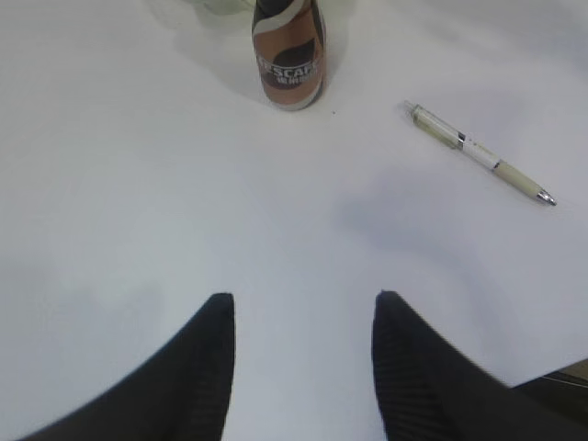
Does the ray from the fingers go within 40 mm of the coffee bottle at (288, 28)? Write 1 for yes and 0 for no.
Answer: 0
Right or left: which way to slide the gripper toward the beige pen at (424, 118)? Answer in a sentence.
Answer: It's right for the beige pen at (424, 118).
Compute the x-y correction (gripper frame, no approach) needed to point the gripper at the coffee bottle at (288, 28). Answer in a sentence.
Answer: Move 8 mm left and 75 mm up.
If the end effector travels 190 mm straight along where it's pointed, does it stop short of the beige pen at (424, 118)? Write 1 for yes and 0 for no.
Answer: 1
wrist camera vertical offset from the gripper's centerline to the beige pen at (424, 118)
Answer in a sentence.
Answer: Nudge it 3 mm up.
